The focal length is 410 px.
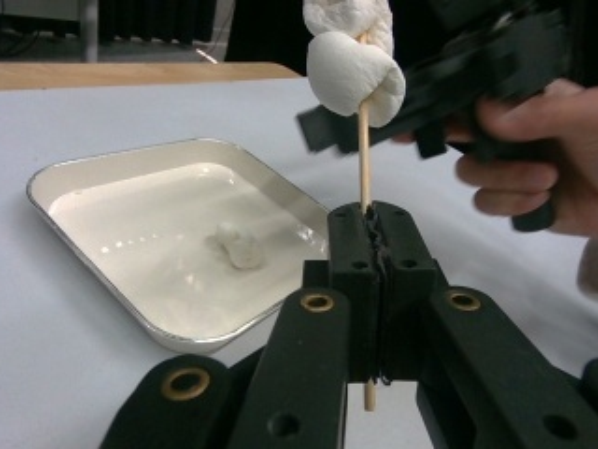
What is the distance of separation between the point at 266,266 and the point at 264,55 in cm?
127.6

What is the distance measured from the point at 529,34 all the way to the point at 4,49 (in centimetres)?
207.3

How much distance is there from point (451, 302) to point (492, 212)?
0.598 ft

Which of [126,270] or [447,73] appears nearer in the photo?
[447,73]

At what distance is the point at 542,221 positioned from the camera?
225 millimetres

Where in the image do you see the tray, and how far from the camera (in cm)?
(135, 216), 25.4 cm

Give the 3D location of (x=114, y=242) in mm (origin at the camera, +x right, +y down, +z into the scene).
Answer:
(-102, 10, 233)

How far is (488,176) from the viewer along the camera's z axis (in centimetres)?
22.1

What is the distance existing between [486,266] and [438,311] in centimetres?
29.6

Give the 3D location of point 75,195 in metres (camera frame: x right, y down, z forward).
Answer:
(-0.134, -0.017, 0.252)

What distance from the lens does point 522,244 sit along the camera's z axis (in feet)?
1.25

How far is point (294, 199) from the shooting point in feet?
0.98

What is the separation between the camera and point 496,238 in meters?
0.38

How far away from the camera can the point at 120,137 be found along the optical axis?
1.049ft

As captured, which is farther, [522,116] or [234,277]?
[234,277]

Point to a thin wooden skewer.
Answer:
[363,159]

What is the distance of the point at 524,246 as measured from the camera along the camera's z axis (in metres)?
0.38

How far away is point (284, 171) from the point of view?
354 mm

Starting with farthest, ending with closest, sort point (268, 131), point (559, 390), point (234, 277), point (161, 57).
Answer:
point (161, 57)
point (268, 131)
point (234, 277)
point (559, 390)
